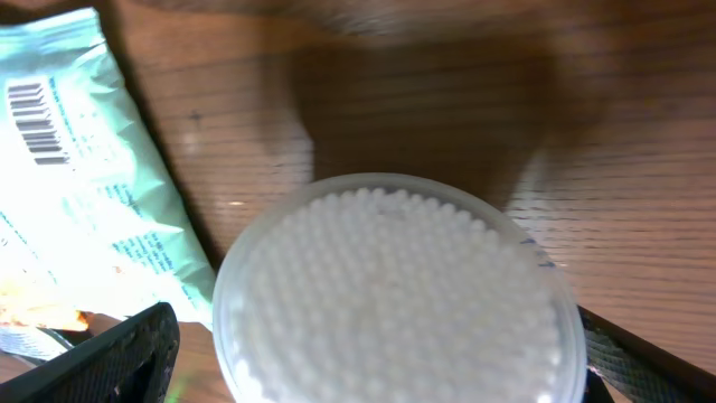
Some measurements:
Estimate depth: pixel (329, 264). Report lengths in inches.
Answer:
About 3.4 inches.
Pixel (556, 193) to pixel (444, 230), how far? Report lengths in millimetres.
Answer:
Just about 42 millimetres.
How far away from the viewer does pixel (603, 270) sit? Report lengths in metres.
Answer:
Maybe 0.119 metres.
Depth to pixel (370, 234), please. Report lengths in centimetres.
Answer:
Maybe 9.1 centimetres.
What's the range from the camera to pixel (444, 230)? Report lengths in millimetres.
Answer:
Estimated at 90 millimetres.
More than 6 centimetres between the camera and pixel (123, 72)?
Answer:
Yes.
